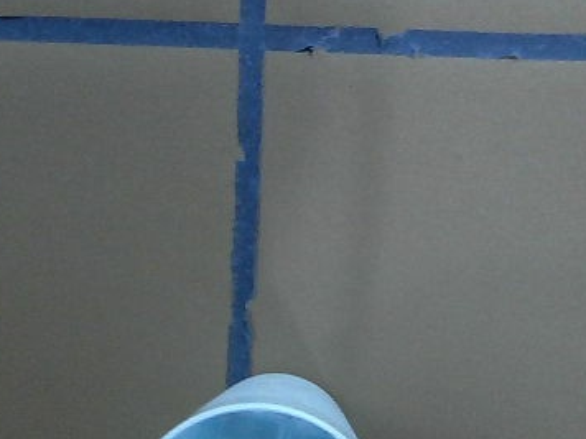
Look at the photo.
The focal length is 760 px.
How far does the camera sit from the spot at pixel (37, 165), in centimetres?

30 centimetres

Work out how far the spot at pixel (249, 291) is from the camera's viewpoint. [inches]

11 inches

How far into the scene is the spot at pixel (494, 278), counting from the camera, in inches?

11 inches

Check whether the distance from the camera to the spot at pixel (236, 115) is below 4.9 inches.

no

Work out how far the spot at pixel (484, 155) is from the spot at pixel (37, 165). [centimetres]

17 centimetres

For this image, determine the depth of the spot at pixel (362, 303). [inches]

11 inches

